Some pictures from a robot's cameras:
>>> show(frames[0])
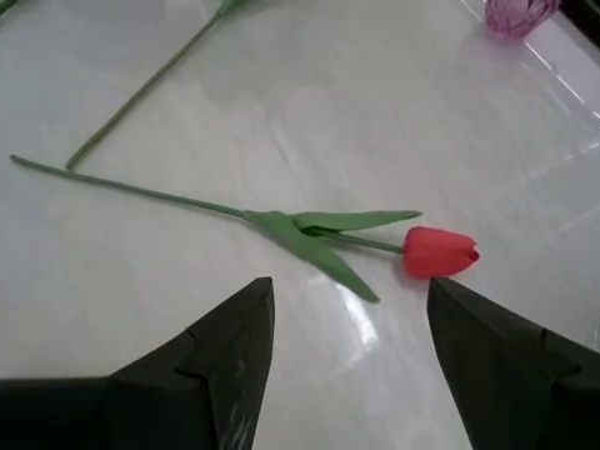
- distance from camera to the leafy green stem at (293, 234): 27.3 cm
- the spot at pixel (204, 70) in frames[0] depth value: 34.0 cm
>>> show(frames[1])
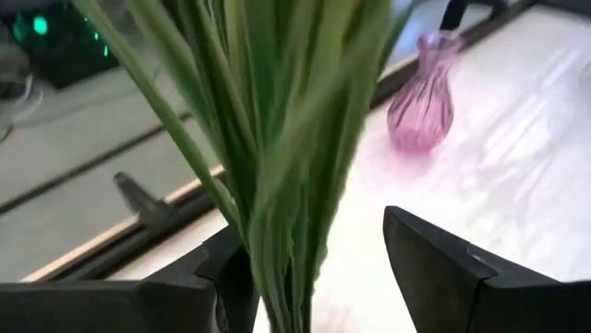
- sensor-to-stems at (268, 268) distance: 7.4 cm
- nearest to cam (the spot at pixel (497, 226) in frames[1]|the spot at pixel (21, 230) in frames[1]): The spot at pixel (497, 226) in frames[1]
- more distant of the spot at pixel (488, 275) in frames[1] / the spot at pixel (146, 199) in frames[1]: The spot at pixel (146, 199) in frames[1]
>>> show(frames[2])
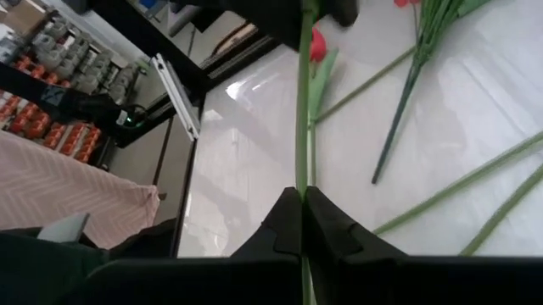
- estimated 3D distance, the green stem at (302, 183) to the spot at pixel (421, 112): 18.6 cm
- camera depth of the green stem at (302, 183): 10.2 cm
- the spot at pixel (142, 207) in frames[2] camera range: 188.7 cm
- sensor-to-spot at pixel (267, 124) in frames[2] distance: 35.8 cm
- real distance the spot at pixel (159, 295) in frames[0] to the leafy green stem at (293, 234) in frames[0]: 9.4 cm
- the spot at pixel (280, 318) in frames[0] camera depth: 25.5 cm
